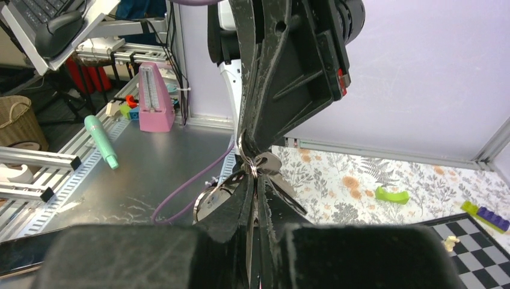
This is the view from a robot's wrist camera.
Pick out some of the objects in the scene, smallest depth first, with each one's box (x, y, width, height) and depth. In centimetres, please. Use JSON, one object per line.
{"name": "black computer mouse", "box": [35, 11, 49, 47], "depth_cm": 45.1}
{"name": "black smartphone", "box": [0, 229, 64, 50], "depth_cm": 49.0}
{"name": "black and white chessboard", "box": [422, 214, 88, 75], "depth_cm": 54.0}
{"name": "cream chess piece", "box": [443, 236, 17, 16], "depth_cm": 55.4}
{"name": "purple and green block", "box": [461, 201, 49, 33], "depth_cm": 62.6}
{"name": "green plastic toy", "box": [375, 187, 35, 18], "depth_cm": 67.1}
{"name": "mint green marker", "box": [84, 115, 34, 55], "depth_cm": 75.5}
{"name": "pink metronome", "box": [139, 62, 36, 70], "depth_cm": 78.0}
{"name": "blue toy block", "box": [129, 107, 11, 13], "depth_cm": 83.6}
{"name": "green plastic toy", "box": [120, 104, 11, 15], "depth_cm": 86.0}
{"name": "wicker basket", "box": [0, 96, 49, 55], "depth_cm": 158.4}

